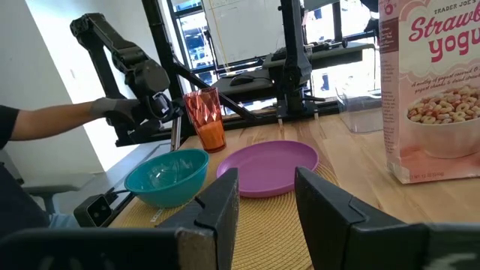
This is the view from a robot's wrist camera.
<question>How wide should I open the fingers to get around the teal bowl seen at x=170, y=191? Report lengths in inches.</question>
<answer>Close to 4.8 in.</answer>
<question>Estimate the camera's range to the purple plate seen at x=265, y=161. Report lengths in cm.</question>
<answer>Depth: 51.3 cm.</answer>
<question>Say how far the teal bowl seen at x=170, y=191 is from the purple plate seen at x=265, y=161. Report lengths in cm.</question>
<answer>The distance is about 20.9 cm.</answer>
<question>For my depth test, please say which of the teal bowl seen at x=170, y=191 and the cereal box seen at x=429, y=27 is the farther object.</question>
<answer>The teal bowl, by depth.</answer>
